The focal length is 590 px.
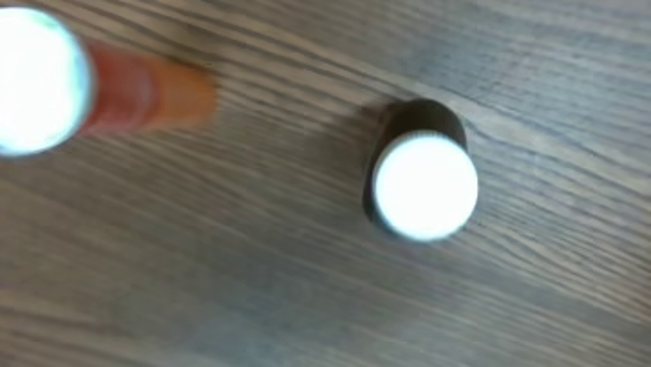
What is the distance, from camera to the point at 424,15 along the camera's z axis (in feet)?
0.867

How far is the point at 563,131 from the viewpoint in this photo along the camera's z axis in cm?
26.4

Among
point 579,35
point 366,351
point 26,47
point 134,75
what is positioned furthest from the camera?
point 366,351

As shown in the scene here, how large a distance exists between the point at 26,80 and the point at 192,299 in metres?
0.167

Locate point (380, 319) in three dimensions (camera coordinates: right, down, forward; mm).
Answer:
(27, 66, 281)

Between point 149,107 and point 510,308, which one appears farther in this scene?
point 510,308

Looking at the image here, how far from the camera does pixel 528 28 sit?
10.27 inches

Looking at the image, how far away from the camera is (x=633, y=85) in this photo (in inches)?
10.22

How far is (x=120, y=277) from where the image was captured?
0.952 ft

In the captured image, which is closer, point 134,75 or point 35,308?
point 134,75

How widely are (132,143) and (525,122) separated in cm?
18.2

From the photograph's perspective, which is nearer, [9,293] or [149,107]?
[149,107]

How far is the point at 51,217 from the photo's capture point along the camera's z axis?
290mm

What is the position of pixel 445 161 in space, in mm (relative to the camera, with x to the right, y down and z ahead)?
(33, -6, 161)

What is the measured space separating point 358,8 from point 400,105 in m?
0.047

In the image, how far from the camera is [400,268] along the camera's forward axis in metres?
0.278

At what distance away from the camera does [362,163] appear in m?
0.274

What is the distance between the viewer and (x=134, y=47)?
27.7 cm

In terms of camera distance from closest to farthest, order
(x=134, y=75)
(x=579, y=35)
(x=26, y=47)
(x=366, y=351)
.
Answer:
(x=26, y=47)
(x=134, y=75)
(x=579, y=35)
(x=366, y=351)

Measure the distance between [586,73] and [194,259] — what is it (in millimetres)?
202

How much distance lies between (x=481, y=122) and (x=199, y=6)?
0.138 metres

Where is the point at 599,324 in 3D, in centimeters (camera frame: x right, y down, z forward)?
(13.2, 6.8, 27.2)
